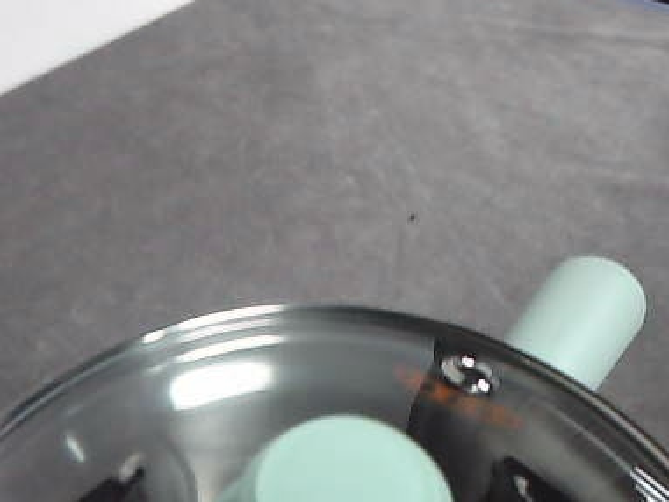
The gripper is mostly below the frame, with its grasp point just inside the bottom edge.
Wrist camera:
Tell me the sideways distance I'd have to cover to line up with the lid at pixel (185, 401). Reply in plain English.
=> Just about 3.2 cm left.
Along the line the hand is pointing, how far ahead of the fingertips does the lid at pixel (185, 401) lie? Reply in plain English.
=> Approx. 5.8 cm.
